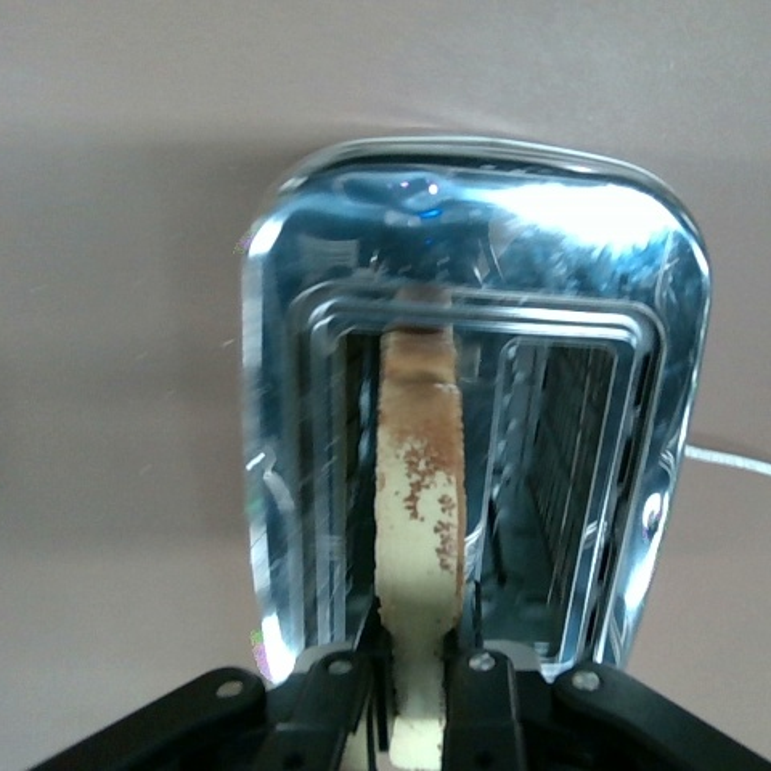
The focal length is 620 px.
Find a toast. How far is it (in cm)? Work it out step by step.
Location: (418, 530)
Edge pixels: (375, 548), (463, 548)
Apparent size = 463 - 375 = 88 px
Actual size ≈ 1.9 cm
Distance from the camera = focal length × actual size / apparent size = 620 × 1.9 / 88 = 13.4 cm
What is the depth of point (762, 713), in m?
0.523
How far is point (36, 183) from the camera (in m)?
0.340
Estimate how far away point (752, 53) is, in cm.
32.6
